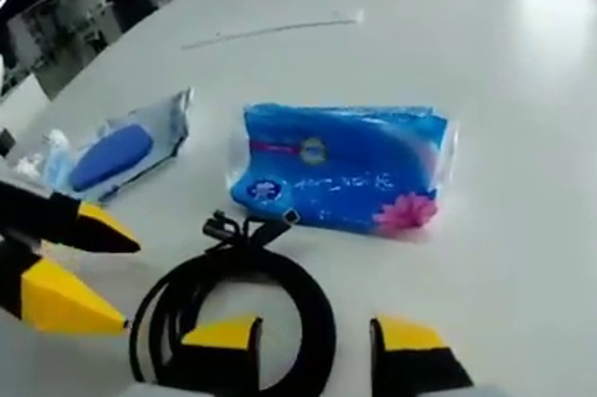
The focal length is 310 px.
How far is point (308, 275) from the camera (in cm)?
14.9
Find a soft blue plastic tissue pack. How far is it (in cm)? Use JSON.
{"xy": [338, 166], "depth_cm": 19.7}
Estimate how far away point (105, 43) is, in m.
3.366
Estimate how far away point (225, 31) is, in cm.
46.7
